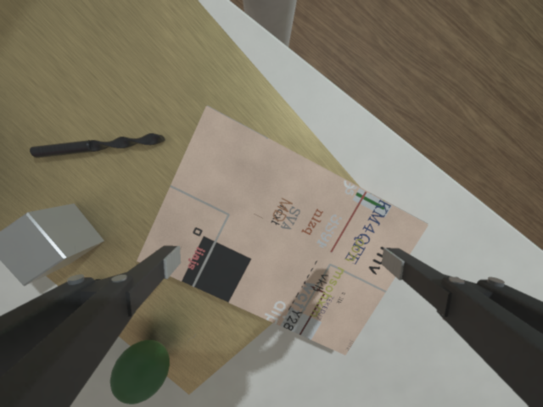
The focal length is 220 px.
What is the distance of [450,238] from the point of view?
18.3 cm

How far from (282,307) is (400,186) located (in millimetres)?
132

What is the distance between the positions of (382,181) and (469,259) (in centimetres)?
10.2

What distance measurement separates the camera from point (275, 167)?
15.8cm

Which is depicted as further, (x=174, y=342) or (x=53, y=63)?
(x=174, y=342)

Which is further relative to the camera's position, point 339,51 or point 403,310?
point 339,51

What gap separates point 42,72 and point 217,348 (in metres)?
0.25

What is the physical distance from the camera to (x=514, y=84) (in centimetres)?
102.7

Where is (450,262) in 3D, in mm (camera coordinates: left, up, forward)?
(-149, -49, 186)

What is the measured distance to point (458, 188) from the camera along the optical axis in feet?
0.58

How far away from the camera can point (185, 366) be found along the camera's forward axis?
197 mm

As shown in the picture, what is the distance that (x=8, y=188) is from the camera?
16.9cm

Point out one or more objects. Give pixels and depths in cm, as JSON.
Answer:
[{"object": "book", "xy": [278, 233], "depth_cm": 16.6}, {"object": "block", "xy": [46, 242], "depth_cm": 14.0}, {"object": "ball", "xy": [139, 371], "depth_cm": 15.8}]

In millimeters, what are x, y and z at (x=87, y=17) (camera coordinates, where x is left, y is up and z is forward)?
(125, 126, 152)

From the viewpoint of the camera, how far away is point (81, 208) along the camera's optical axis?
6.80 inches

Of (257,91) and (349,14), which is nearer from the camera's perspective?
(257,91)

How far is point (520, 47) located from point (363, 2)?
73.9cm

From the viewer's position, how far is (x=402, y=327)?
19.5 cm
